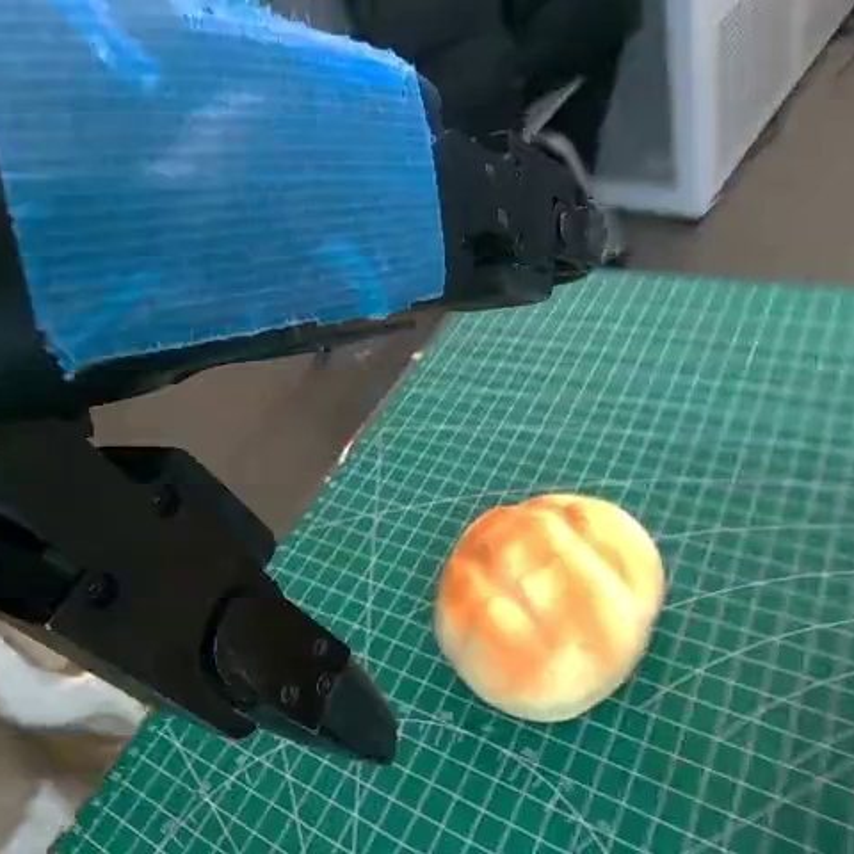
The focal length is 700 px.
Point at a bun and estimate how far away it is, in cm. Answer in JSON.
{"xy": [554, 604], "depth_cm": 21.0}
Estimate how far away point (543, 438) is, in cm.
32.5
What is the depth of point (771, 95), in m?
1.441
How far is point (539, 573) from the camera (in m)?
0.216
